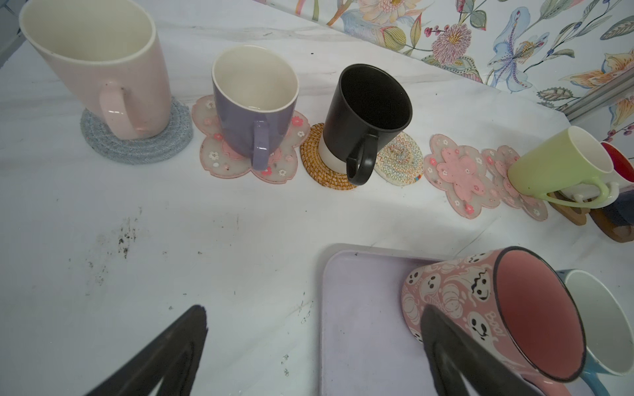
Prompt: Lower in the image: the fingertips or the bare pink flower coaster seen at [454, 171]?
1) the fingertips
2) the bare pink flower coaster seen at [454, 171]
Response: 1

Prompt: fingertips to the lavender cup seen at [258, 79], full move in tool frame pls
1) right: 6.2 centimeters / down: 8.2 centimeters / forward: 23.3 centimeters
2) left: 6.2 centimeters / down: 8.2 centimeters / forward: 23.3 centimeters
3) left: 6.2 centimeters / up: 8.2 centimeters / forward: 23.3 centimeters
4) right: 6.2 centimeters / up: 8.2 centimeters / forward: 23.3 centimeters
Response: 3

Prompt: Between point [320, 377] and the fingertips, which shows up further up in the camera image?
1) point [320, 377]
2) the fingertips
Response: 2

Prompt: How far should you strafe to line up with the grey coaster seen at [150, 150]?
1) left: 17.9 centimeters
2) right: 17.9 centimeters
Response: 1

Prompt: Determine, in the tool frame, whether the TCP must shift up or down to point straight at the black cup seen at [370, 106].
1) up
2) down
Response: 1

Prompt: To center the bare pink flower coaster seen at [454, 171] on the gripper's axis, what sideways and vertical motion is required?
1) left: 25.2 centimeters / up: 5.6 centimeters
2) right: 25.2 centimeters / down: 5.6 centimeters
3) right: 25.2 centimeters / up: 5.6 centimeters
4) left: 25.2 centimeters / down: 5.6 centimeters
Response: 2

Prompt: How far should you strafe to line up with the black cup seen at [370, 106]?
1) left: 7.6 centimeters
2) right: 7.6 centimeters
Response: 2

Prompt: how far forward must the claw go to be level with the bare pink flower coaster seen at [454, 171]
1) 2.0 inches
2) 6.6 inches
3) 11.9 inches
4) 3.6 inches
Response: 3

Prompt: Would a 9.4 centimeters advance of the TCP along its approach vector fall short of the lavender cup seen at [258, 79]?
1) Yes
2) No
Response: 1

